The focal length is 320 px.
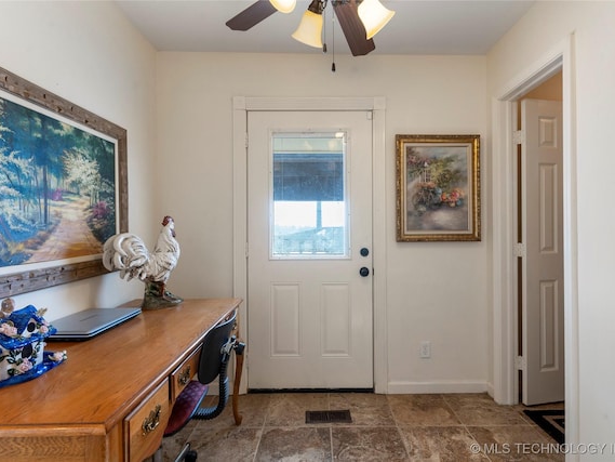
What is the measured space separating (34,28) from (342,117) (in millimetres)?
1649

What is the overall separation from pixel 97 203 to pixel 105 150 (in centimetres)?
29

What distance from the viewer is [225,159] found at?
7.66ft

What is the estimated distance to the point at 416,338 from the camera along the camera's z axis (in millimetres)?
2307

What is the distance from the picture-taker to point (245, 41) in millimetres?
2172

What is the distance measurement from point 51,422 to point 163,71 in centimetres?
224

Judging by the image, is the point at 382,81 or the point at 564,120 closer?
the point at 564,120

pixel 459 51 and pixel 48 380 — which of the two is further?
pixel 459 51

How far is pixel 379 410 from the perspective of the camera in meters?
2.09

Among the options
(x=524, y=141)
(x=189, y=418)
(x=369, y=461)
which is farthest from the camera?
(x=524, y=141)

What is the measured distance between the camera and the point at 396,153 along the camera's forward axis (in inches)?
89.6

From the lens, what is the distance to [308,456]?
1707mm

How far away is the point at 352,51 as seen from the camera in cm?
154

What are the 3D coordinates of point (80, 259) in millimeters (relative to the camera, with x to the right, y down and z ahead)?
(-1050, 130, 1548)

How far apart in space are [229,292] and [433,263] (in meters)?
1.49

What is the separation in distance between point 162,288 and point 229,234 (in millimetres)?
645

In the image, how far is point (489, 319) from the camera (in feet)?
7.41

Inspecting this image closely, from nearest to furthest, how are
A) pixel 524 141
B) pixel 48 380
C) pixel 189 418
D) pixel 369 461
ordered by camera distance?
1. pixel 48 380
2. pixel 189 418
3. pixel 369 461
4. pixel 524 141

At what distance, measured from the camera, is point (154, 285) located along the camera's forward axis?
1796 mm

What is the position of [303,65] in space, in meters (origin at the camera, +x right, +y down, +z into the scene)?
(-0.03, -1.18, 2.30)

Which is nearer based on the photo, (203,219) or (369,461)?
(369,461)

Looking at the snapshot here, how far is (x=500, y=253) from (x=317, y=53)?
1878 mm

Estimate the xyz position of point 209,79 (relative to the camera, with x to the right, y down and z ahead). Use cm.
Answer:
(-69, -107, 232)
